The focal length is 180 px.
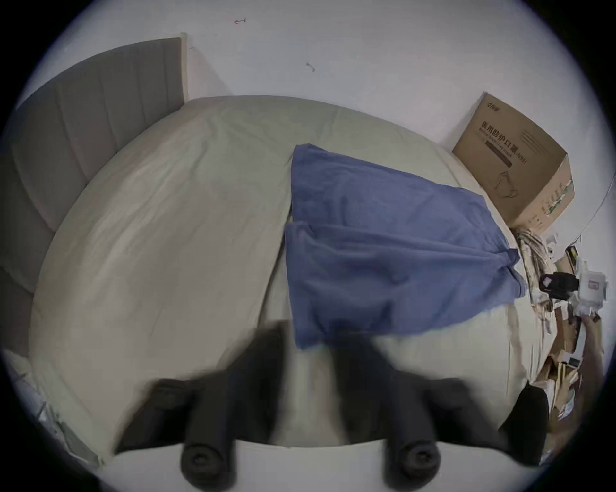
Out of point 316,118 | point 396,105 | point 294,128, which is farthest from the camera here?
point 396,105

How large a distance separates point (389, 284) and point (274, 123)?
0.473 metres

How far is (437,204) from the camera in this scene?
0.332m

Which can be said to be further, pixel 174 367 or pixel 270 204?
pixel 270 204

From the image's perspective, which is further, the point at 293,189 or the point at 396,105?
the point at 396,105

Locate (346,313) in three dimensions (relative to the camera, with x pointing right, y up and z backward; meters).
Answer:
(0.037, -0.066, -0.170)

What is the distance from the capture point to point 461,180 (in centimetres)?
51.7

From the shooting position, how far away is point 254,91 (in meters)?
0.609

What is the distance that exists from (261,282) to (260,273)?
1.0 cm

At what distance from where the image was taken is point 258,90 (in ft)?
2.005

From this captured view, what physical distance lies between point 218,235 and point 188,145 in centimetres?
28.3

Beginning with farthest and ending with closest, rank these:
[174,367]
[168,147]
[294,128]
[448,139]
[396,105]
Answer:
[448,139]
[396,105]
[294,128]
[168,147]
[174,367]

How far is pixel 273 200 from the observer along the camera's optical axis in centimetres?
24.7

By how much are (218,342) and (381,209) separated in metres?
0.286

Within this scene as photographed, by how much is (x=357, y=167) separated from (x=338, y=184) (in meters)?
0.091

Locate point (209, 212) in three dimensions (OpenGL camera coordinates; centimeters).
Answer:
(-13.1, 4.6, -21.7)

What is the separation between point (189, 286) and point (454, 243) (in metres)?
0.403

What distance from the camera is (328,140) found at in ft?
1.294

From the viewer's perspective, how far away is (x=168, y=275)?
162mm

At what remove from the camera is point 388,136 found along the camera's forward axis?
0.537m

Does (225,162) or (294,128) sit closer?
(225,162)

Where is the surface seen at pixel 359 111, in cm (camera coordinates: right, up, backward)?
(24.2, 64.4, -69.0)

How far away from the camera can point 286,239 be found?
0.697 feet
